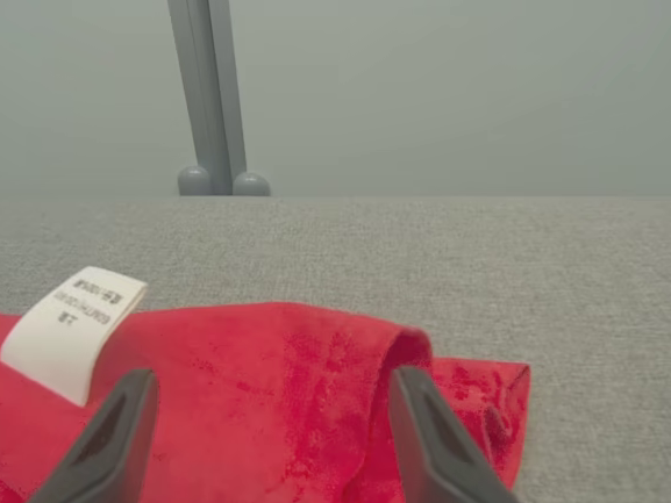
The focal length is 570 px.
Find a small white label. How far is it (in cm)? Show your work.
Location: (59, 333)
Opposite edges: (39, 382), (100, 268)
Span in the image = √((100 - 39)² + (382 - 268)²) = 129 px
Physical span ≈ 2.9 cm
Depth = focal length · physical span / span in the image = 570 · 2.9 / 129 = 12.8 cm
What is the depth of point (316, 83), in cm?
54.4
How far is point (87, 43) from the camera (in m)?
0.568
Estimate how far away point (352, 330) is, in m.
0.144
